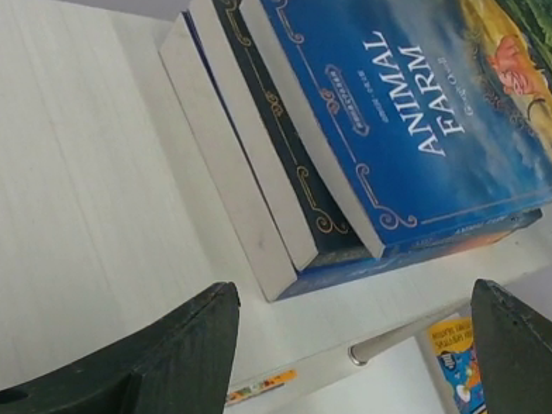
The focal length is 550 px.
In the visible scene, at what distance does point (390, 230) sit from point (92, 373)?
0.14 meters

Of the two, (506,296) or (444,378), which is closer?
(506,296)

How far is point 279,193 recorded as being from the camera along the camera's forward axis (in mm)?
238

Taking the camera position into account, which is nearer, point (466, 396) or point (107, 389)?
point (107, 389)

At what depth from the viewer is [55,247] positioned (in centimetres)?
21.1

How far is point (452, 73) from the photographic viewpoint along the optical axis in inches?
10.37

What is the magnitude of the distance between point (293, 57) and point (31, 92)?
0.11m

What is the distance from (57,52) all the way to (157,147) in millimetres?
60

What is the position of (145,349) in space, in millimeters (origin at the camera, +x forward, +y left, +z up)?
(99, 22, -25)

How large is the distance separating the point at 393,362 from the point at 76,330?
620 millimetres

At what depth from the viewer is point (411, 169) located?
0.23m

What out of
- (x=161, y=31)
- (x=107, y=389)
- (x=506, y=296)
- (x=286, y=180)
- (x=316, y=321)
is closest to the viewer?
(x=107, y=389)

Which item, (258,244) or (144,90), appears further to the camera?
(144,90)

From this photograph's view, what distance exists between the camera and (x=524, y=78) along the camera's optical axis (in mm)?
277

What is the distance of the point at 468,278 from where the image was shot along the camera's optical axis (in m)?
0.34

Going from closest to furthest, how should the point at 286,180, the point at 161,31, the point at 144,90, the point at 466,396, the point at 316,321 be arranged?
the point at 286,180, the point at 316,321, the point at 144,90, the point at 161,31, the point at 466,396

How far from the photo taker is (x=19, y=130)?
230mm

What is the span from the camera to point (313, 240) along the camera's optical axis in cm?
22.4

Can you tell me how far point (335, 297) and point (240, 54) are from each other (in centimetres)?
12.4

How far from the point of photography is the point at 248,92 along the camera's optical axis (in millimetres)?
251

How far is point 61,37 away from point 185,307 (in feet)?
0.63

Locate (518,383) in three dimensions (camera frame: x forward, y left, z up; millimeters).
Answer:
(100, -47, -34)

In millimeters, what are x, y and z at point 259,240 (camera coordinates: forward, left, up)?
(248, 6, -15)
